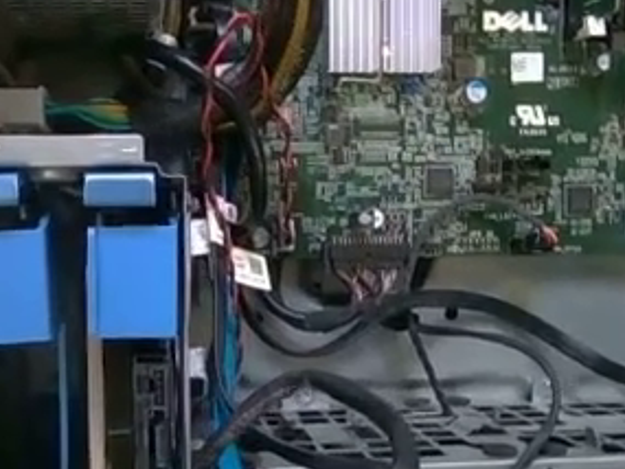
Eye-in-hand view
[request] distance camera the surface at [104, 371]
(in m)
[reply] 0.205
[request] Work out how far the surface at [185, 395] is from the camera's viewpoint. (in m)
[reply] 0.212
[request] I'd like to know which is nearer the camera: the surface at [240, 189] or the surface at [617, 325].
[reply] surface at [240, 189]
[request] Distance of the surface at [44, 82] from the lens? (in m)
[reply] 0.319
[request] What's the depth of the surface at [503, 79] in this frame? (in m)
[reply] 0.363
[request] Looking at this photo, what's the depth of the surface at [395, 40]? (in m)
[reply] 0.347
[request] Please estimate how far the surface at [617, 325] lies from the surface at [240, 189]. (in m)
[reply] 0.184
